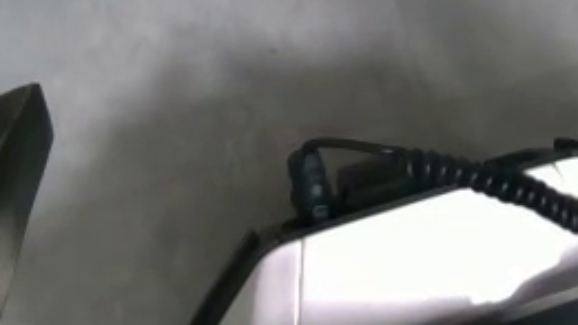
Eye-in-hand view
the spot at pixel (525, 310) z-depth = 19.7 in.
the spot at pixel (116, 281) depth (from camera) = 27.9 in.
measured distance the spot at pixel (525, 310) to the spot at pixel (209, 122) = 13.7 in.
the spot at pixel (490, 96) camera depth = 29.1 in.
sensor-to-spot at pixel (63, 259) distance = 27.6 in.
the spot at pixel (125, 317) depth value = 28.1 in.
